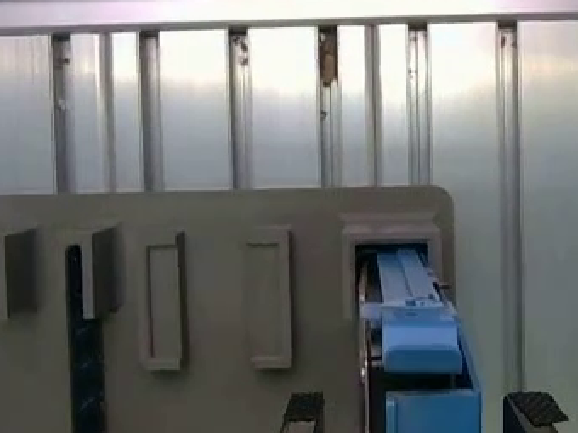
Where in the image do you see the fixture, and how far from the camera (in inches)? (Use "skip" if it's out of view.) column 209, row 240, 11.9 inches
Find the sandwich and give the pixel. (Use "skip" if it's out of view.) skip
